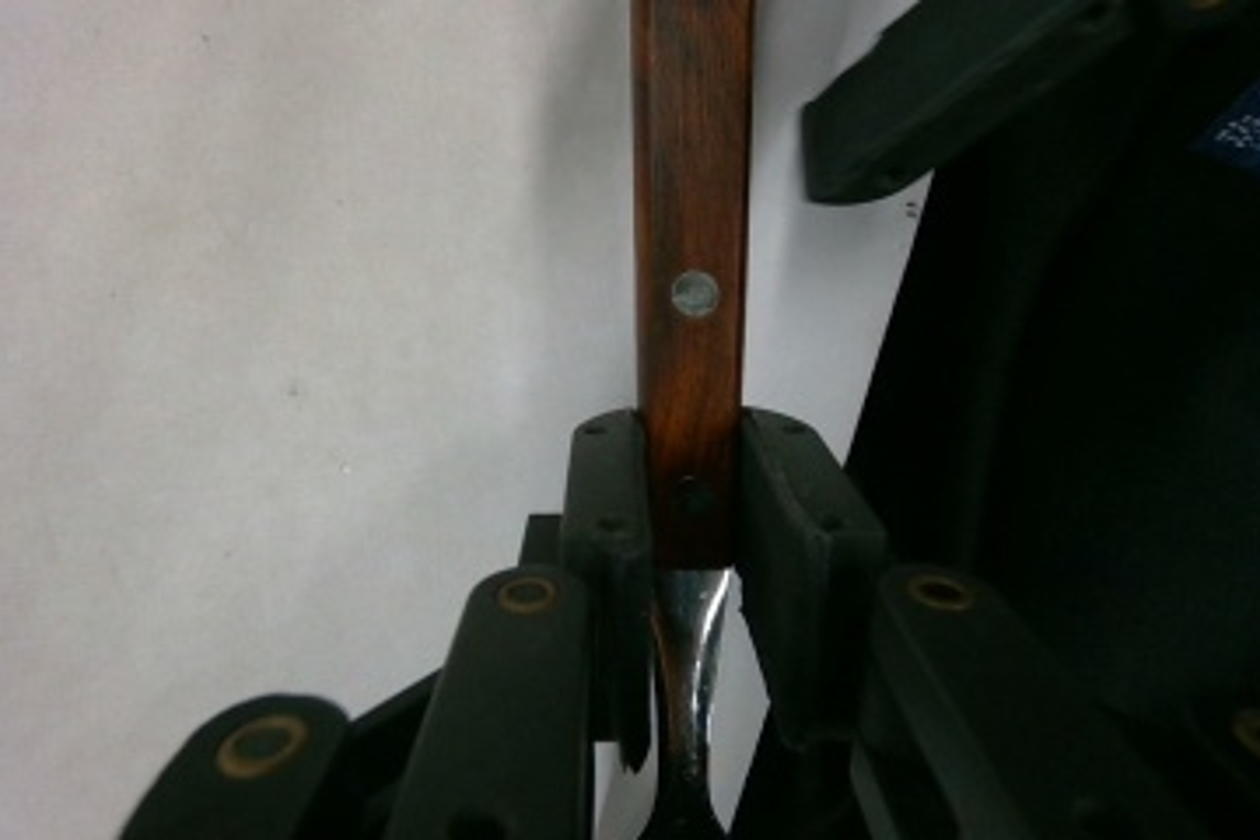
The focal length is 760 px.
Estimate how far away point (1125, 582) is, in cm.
17.3
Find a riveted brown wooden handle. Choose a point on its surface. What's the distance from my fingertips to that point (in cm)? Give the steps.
Where the fingertips would meet: at (695, 464), depth ≈ 11.2 cm
Riveted brown wooden handle: at (673, 141), depth ≈ 7.9 cm
Forward = object depth - fingertip depth = 7.9 - 11.2 = -3.3 cm
Right of the fingertips ≈ -0.5 cm
Down from the fingertips ≈ -3.6 cm
Total distance = sqrt(forward^2 + right^2 + down^2) = sqrt((-3.3)^2 + (-0.5)^2 + (-3.6)^2) = 4.9 cm
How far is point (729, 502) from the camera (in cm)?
8.9
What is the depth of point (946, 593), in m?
0.067
